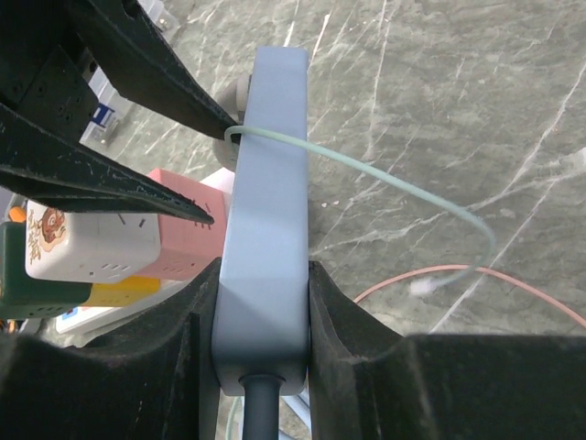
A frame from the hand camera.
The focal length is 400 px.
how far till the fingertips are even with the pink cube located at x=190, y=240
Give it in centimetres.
The pink cube located at x=190, y=240: 8.4 centimetres.

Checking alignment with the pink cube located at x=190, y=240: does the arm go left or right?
It's left for the pink cube located at x=190, y=240.

